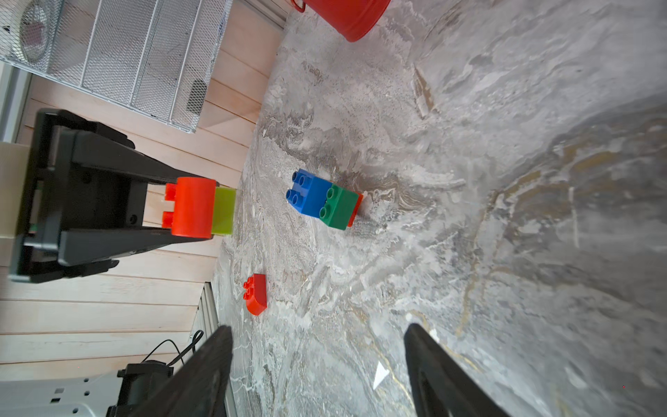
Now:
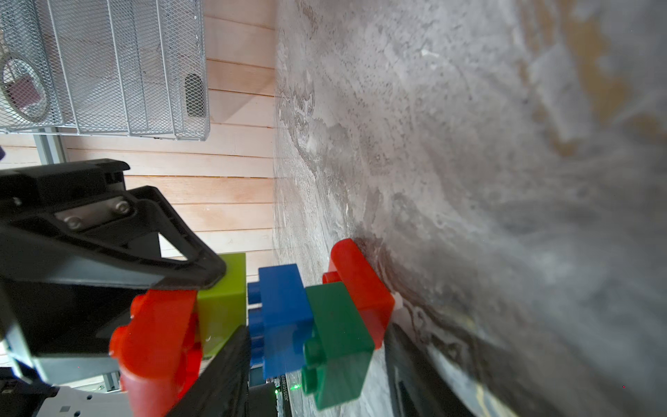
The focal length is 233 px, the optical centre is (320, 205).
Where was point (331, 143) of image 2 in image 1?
[326, 138]
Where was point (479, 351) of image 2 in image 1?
[399, 185]
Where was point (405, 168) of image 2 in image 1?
[374, 136]
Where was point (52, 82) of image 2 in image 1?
[54, 36]
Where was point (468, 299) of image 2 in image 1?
[396, 170]
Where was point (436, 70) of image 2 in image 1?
[390, 101]
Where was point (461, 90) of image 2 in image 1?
[398, 106]
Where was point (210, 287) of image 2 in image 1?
moved
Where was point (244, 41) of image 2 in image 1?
[241, 75]
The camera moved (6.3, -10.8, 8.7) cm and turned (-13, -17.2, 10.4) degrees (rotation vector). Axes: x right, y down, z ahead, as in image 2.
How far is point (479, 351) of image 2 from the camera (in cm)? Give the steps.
Match in image 1: (399, 185)
Lens distortion: small, but non-square pixels can throw off triangulation
Depth by eye ~ 6.5 cm
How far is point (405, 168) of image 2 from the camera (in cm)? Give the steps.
Match in image 1: (374, 136)
Lens distortion: small
With the camera's turn undone = (374, 136) rotated by (13, 17.2, -10.4) degrees = (444, 41)
Disparity in y = 41 - 168 = -127 px
Pixels from centre = 41 - 205 = -164 px
Depth = (focal length * move down - pixels from centre * move ahead) / disparity = (233 * (-10.8) - (-164) * 8.7) / (-127) = (-2516.4 - (-1426.8)) / (-127) = -1089.6 / (-127) = 8.6 cm
